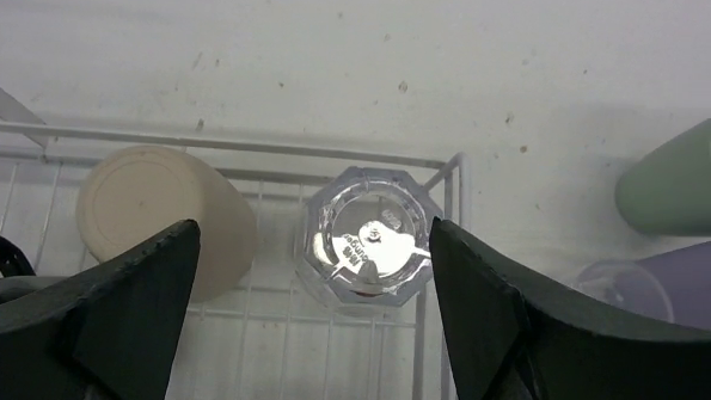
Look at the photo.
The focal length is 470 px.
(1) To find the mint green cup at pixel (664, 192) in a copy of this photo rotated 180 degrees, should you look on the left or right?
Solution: left
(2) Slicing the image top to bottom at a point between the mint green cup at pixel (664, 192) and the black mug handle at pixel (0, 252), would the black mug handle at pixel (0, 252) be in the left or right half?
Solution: left
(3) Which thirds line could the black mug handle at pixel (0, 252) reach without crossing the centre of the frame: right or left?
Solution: left
